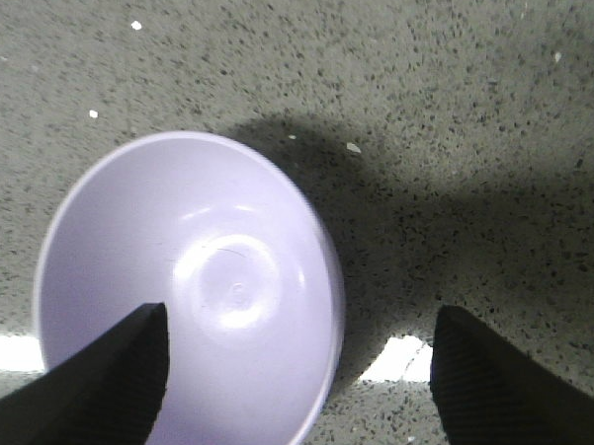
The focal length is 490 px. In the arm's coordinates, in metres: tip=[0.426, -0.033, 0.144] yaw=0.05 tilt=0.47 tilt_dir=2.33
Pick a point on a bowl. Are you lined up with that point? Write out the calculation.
Bowl: at (187, 221)
Spot straight below the gripper: (335, 316)
Offset right in the picture ≈ -0.078 m
Offset up in the picture ≈ 0.026 m
Picture right, in the arm's axes = (cos(yaw), sin(yaw)) = (cos(0.05), sin(0.05)) = (0.999, 0.050)
Picture up, in the arm's axes = (-sin(yaw), cos(yaw)) = (-0.050, 0.999)
Move = offset right × picture right + offset up × picture up = -0.078 × (0.999, 0.050) + 0.026 × (-0.050, 0.999) = (-0.079, 0.022) m
New position = tip + move = (0.426, -0.033) + (-0.079, 0.022) = (0.347, -0.011) m
Distance to move = √((-0.079)² + 0.022²) = 0.082 m
Lined up (within 0.02 m)? 0.082 ≥ 0.02, so no
